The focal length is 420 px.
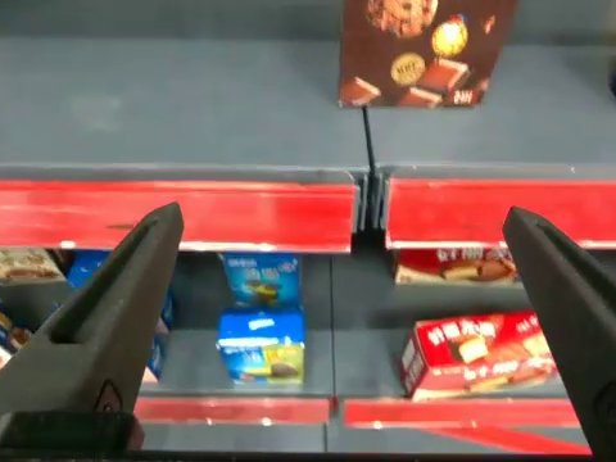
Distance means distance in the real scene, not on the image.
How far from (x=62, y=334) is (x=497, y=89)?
0.945ft

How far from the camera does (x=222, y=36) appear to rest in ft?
1.072

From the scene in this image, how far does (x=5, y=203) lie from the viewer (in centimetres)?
24.0

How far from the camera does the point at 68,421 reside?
0.061 meters

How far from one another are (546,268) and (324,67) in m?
0.239

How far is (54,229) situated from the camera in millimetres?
249

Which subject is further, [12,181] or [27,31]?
[27,31]

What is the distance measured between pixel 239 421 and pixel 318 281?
0.234 m

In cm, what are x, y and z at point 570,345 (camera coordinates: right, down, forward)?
(5.8, 2.5, 9.1)

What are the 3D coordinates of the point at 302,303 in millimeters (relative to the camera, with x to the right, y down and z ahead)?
(-9, 111, 649)

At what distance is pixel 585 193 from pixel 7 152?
0.331 metres

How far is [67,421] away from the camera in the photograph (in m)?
0.061

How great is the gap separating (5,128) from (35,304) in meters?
0.489

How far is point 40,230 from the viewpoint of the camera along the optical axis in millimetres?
249

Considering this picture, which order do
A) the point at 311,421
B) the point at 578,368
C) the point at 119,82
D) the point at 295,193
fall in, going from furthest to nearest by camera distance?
the point at 311,421
the point at 119,82
the point at 295,193
the point at 578,368

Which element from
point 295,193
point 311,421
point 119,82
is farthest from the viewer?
point 311,421

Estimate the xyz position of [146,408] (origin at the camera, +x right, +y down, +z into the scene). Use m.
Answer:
(-0.222, 0.244, 0.580)

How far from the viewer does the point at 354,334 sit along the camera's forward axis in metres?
0.620

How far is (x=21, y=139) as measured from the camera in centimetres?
25.3

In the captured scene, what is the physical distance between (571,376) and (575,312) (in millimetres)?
15

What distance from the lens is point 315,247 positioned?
252mm

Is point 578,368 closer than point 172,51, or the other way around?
point 578,368

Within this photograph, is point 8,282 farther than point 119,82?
Yes
